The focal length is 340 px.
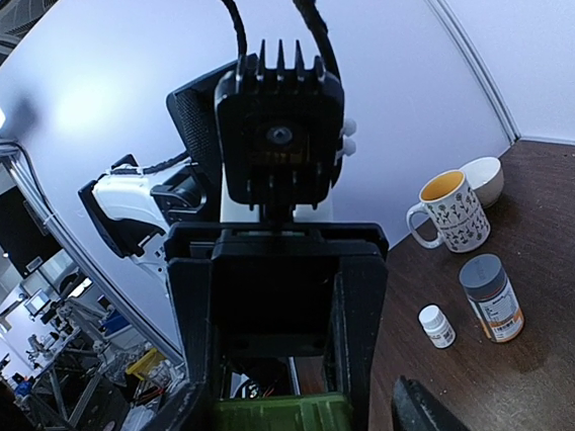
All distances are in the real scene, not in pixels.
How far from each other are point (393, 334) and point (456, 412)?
7.48 inches

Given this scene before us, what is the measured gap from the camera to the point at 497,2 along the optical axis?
49.7 cm

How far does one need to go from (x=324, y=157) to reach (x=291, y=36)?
645 millimetres

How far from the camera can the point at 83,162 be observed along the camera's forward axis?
0.67 meters

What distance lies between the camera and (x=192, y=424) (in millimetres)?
72

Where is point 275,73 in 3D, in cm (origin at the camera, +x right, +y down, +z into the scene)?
(-0.3, -3.7, 8.4)

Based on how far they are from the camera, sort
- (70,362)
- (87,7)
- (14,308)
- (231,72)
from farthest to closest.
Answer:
(70,362) > (14,308) > (87,7) > (231,72)

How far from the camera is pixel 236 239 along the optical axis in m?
0.14

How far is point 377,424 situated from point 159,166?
15.78 inches

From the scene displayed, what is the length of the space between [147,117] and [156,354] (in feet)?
2.17

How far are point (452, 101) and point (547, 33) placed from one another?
294 mm

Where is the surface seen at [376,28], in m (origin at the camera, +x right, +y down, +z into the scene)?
(0.192, -0.409, 0.659)

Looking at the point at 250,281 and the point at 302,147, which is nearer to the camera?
the point at 302,147

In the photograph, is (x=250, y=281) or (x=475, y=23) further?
(x=475, y=23)

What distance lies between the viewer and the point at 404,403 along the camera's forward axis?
0.08m

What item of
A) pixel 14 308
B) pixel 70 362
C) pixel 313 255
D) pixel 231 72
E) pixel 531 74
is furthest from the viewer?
pixel 70 362

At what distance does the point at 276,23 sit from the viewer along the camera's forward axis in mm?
637

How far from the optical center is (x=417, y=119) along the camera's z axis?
0.71 meters

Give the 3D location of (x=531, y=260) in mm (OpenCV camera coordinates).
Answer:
(351, 65, 405)

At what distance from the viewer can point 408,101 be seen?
70.3cm

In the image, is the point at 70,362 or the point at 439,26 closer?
the point at 439,26

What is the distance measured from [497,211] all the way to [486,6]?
0.43m

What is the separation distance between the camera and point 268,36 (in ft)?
2.11
